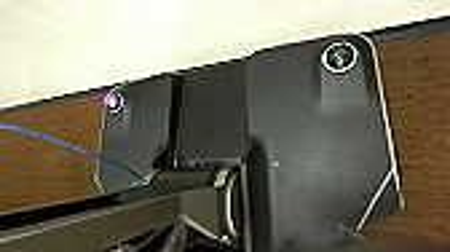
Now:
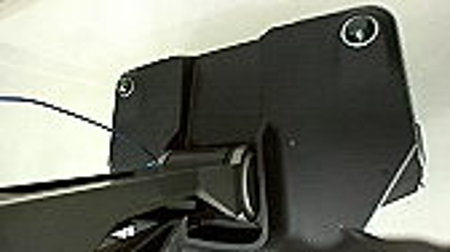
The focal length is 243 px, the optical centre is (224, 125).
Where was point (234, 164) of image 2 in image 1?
[218, 187]
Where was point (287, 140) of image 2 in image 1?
[271, 162]
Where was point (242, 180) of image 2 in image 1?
[226, 203]
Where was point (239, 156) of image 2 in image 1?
[223, 178]
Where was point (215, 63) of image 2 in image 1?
[204, 80]
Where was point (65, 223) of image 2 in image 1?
out of view
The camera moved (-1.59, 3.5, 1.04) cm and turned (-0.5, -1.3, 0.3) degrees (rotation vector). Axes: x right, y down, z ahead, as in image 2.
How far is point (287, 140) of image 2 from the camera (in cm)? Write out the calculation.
Match in image 1: (271, 162)
Lens distortion: small
With the camera's turn undone = (271, 162) rotated by (0.5, 1.3, -0.3) degrees = (277, 160)
Parallax in y = 160 − 140 = 20 px
Pixels from centre = 160 − 125 = 35 px
Depth = (focal length × move down − pixels from centre × move ahead) / parallax = (243 × 3.5 − 35 × 1.04) / 20 = (850.5 − 36.4) / 20 = 814.1 / 20 = 40.7 cm
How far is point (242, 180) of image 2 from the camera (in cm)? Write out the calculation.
Match in image 1: (226, 203)
Lens distortion: small
With the camera's turn undone = (226, 203) rotated by (0.5, 1.3, -0.3) degrees = (232, 201)
Parallax in y = 201 − 180 = 21 px
Pixels from centre = 201 − 125 = 76 px
Depth = (focal length × move down − pixels from centre × move ahead) / parallax = (243 × 3.5 − 76 × 1.04) / 21 = (850.5 − 79.04) / 21 = 771.46 / 21 = 36.7 cm
